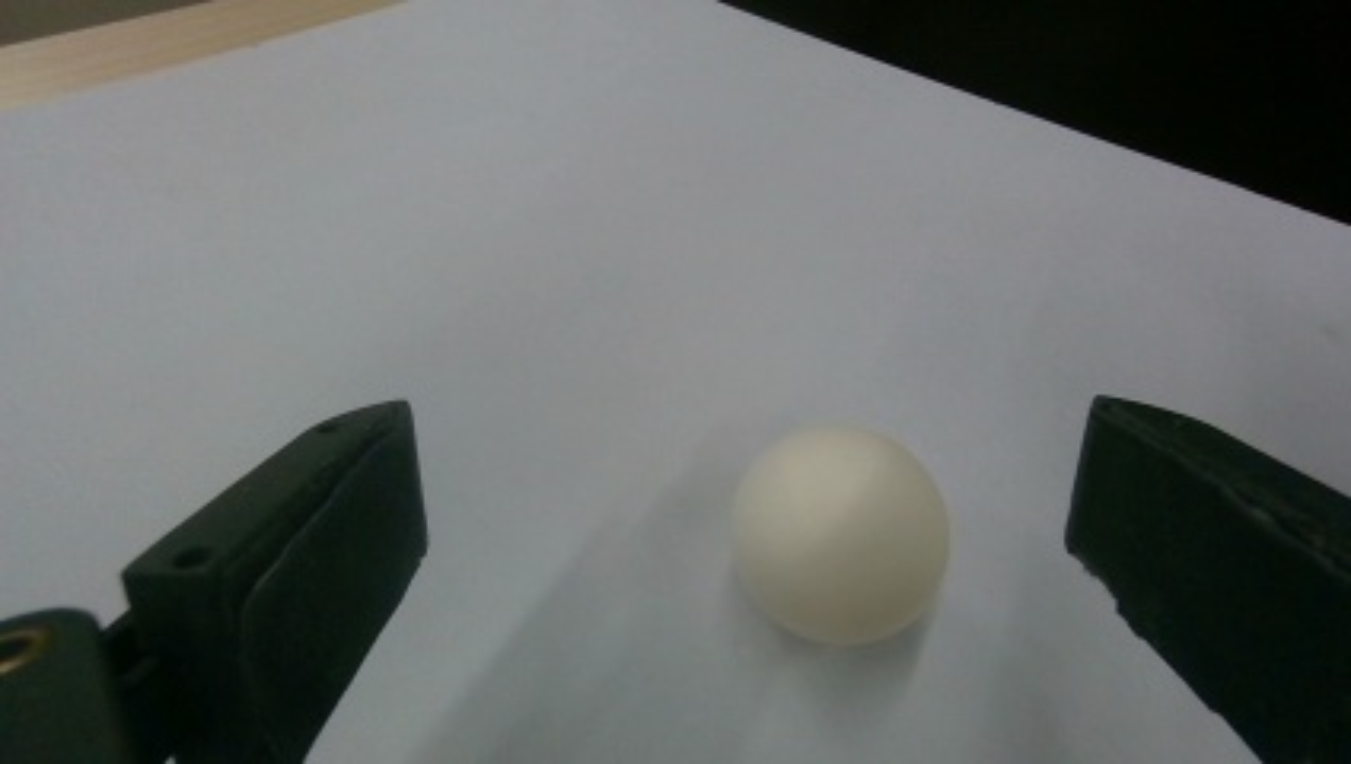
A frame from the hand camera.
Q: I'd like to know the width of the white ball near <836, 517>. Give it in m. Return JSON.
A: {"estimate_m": 0.038}
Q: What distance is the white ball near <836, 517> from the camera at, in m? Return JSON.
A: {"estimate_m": 0.115}
